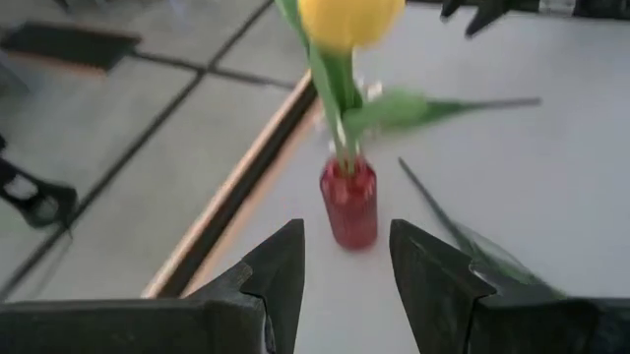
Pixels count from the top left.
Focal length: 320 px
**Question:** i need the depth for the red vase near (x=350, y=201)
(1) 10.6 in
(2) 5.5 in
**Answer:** 1

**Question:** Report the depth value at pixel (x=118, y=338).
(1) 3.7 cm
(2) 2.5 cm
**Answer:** 1

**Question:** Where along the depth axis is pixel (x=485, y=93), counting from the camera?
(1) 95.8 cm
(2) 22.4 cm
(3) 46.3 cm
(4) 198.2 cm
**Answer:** 3

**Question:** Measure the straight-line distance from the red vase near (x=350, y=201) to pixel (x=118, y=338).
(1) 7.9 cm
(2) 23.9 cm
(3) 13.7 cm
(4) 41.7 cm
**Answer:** 2

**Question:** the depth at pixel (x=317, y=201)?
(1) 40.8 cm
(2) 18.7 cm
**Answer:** 1

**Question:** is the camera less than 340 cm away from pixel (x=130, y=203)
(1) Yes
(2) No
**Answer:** 1

